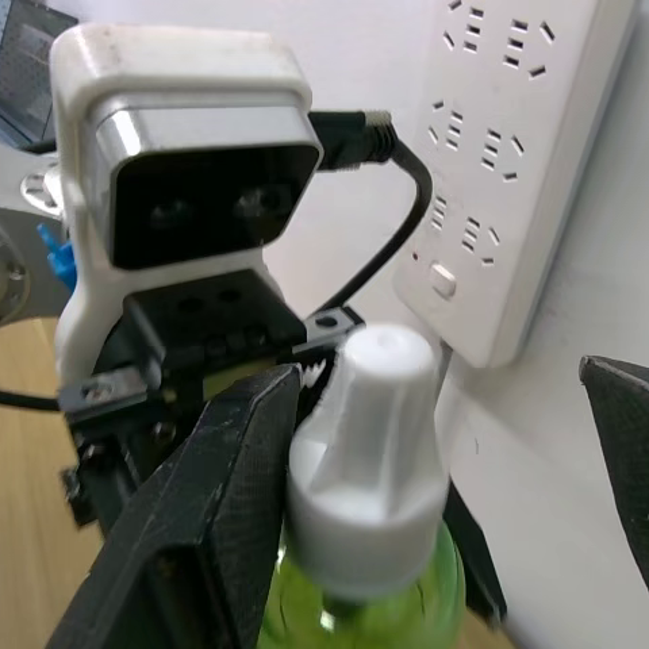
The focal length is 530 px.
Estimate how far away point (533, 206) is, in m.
0.22
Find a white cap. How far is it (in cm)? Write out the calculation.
Position in the image: (367, 480)
Endpoints: (368, 327), (368, 598)
Apparent size = 598 - 327 = 271 px
Actual size ≈ 4.6 cm
Distance from the camera = focal length · actual size / apparent size = 530 · 4.6 / 271 = 9.0 cm
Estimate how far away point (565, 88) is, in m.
0.20
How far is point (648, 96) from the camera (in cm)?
20.1
